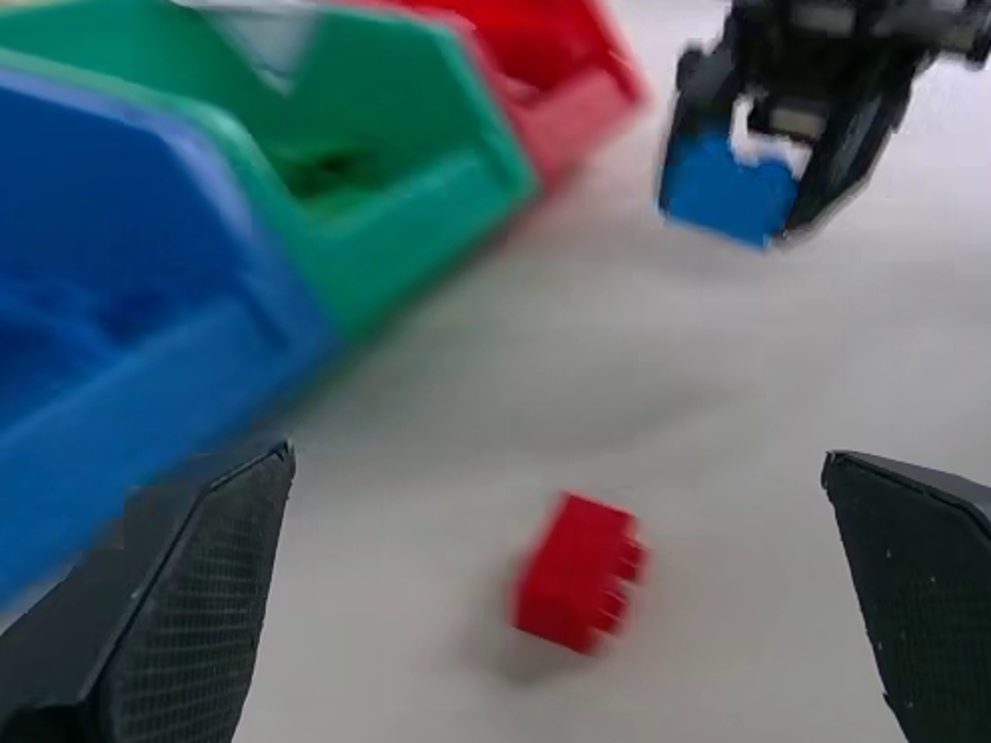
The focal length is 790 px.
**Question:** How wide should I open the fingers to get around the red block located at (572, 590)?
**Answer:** The red block located at (572, 590) is approximately 0.023 m in width.

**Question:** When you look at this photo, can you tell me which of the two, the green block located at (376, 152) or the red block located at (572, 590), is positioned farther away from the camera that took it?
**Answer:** Of the green block located at (376, 152) and the red block located at (572, 590), the one sitting further away is the green block.

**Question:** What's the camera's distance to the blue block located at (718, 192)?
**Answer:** The camera is separated from the blue block located at (718, 192) by 0.240 m.

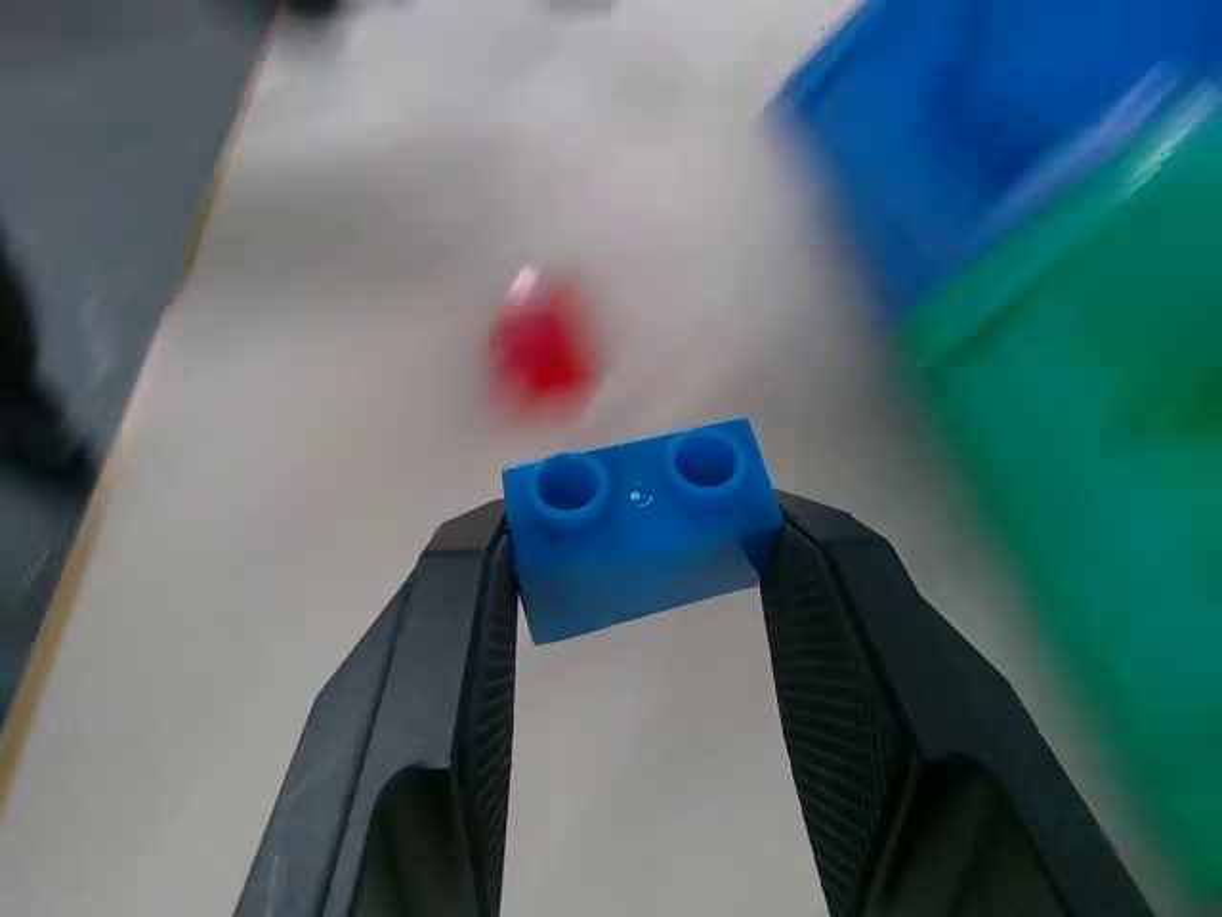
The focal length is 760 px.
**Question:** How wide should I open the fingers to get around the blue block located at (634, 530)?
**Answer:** The blue block located at (634, 530) is approximately 0.032 m in width.

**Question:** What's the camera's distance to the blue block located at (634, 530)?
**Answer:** The camera is separated from the blue block located at (634, 530) by 0.089 m.

